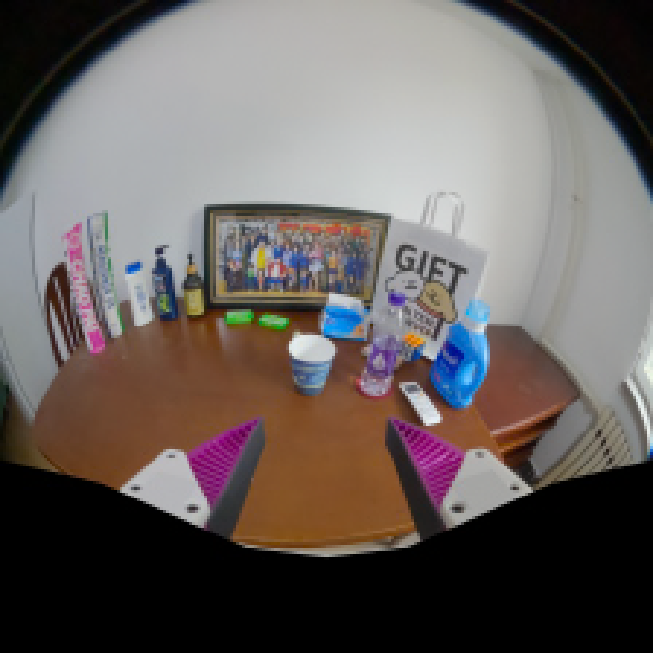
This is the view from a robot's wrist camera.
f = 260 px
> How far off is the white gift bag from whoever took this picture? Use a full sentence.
The white gift bag lies at roughly 60.2 centimetres from the camera.
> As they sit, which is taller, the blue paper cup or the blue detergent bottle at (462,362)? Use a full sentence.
The one that's taller is the blue detergent bottle.
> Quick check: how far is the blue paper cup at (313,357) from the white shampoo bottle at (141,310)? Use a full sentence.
In the real scene, the blue paper cup at (313,357) and the white shampoo bottle at (141,310) are separated by 57.8 centimetres, point to point.
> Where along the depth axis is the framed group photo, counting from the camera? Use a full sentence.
The distance between the lens and the framed group photo is 76.7 centimetres.
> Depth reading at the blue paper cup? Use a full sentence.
In camera coordinates, the blue paper cup has a depth of 52.8 centimetres.
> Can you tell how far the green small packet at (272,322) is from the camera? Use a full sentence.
The z-distance from the camera to the green small packet at (272,322) is 73.2 centimetres.
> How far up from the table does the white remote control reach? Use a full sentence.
In this pose, the height of the white remote control is 2.3 centimetres.
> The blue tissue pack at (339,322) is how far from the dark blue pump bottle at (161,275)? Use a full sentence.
The 3D distance between the dark blue pump bottle at (161,275) and the blue tissue pack at (339,322) comes to 55.3 centimetres.
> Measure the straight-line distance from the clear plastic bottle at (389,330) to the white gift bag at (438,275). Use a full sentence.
Measured point to point, the clear plastic bottle at (389,330) and the white gift bag at (438,275) are 25.9 centimetres apart.
